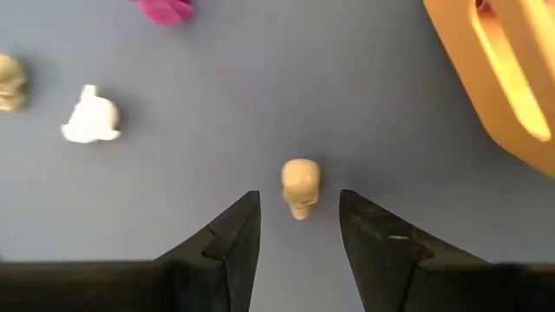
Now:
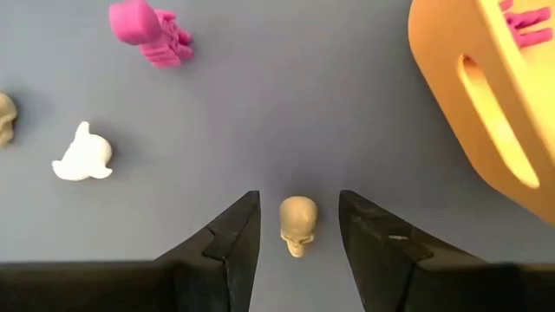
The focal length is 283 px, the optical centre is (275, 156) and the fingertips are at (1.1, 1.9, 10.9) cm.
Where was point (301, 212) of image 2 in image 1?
[304, 175]
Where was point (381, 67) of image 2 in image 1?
[392, 24]
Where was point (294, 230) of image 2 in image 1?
[297, 193]
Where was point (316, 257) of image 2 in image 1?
[318, 221]
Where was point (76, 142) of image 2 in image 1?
[82, 105]
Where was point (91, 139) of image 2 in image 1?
[97, 103]
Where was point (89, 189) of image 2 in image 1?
[97, 151]
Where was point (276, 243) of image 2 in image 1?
[278, 206]
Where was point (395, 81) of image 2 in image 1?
[406, 39]
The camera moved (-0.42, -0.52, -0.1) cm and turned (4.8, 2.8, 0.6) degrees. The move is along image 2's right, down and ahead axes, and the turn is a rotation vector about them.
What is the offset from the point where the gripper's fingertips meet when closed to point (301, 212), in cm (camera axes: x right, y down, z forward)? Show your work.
Same point in image 1: (304, 175)
Lens distortion: small
Without the rotation = (304, 175) rotated by (-4.8, -2.8, -0.6) degrees = (291, 199)
Disparity in y = 199 - 212 = -13 px
Pixels from centre = 199 - 156 = 43 px
Depth = (focal length × move down - pixels from centre × move ahead) / disparity = (283 × (-0.52) - 43 × (-0.1)) / (-13) = (-147.16 - (-4.3)) / (-13) = -142.86 / (-13) = 11.0 cm
Right of the camera = (x - centre x) × depth / focal length = (301 - 275) × 11.0 / 283 = 1.0 cm
Down from the camera = (y - centre y) × depth / focal length = (212 - 156) × 11.0 / 283 = 2.2 cm
Offset = (right, down, depth) - fingertips = (1.0, 2.2, 11.0) - (1.1, 1.9, 10.9) = (-0.1, 0.3, 0.1) cm
Between the fingers? yes
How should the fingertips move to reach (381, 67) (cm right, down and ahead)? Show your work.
Same point in image 1: (392, 24)
Lens distortion: small
Without the rotation = (392, 24) rotated by (-4.8, -2.8, -0.6) degrees = (371, 53)
Disparity in y = 53 - 67 = -14 px
Pixels from centre = 53 - 156 = -103 px
Depth = (focal length × move down - pixels from centre × move ahead) / disparity = (283 × (-0.52) - (-103) × (-0.1)) / (-14) = (-147.16 - 10.3) / (-14) = -157.46 / (-14) = 11.2 cm
Right of the camera = (x - centre x) × depth / focal length = (381 - 275) × 11.2 / 283 = 4.2 cm
Down from the camera = (y - centre y) × depth / focal length = (67 - 156) × 11.2 / 283 = -3.5 cm
Offset = (right, down, depth) - fingertips = (4.2, -3.5, 11.2) - (1.1, 1.9, 10.9) = (3.1, -5.4, 0.3) cm
Between the fingers? no
